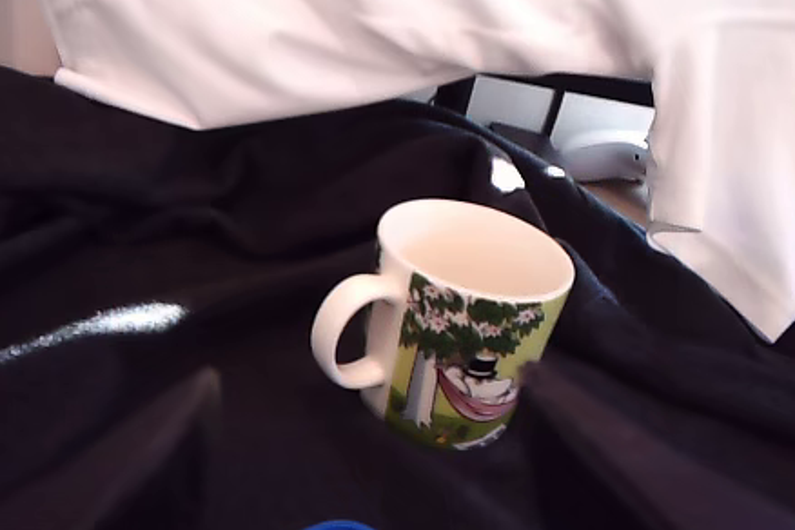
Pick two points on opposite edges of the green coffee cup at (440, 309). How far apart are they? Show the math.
Actual span ≈ 10.4 cm
Endpoints: (388, 421), (489, 207)
Span in the image = √((489 − 388)² + (421 − 207)²) = 237 px
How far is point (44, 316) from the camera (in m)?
0.37
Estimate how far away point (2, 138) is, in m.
0.43
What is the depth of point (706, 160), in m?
0.43
